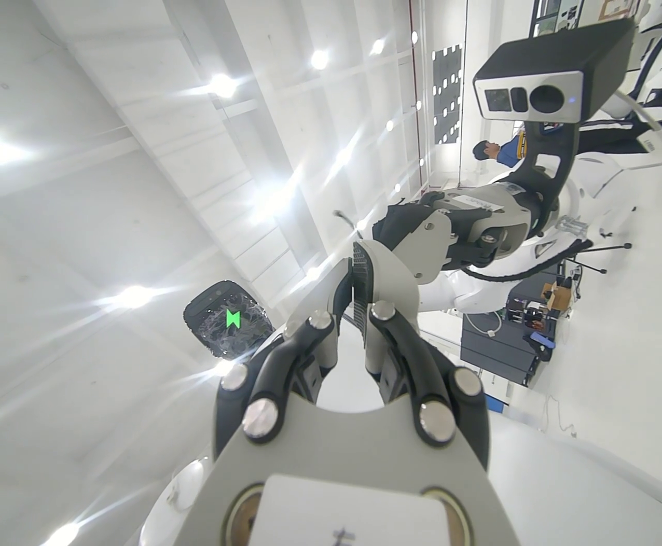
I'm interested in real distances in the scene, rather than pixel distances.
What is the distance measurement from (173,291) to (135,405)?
188.0cm

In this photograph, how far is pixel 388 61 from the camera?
5.483 metres

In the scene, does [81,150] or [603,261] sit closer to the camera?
[603,261]

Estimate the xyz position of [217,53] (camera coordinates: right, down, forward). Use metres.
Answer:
(-1.886, -3.680, 3.768)

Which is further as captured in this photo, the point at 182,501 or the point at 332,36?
the point at 332,36

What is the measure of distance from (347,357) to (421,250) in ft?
1.000

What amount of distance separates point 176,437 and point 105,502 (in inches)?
41.08

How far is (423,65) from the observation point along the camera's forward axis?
5.960 meters

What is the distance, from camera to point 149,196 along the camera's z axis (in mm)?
3774

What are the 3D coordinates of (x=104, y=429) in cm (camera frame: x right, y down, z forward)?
(-342.1, 234.8, 404.4)

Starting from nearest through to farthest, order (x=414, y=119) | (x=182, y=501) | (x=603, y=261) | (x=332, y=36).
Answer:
(x=182, y=501) → (x=603, y=261) → (x=332, y=36) → (x=414, y=119)

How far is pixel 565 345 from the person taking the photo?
315.0 cm

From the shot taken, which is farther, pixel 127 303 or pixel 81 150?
pixel 127 303

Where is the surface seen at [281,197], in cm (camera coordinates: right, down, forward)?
(-104.9, -167.3, 506.7)

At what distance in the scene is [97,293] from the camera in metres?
3.706

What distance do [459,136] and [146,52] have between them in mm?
7503

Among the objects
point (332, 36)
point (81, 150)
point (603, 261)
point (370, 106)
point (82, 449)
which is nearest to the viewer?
point (603, 261)

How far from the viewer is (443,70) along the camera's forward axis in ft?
19.315

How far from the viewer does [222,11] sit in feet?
11.479

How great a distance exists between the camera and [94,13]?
2743mm

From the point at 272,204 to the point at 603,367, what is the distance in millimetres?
5380

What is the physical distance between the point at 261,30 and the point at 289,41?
0.540 metres

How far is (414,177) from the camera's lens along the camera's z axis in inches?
295.10
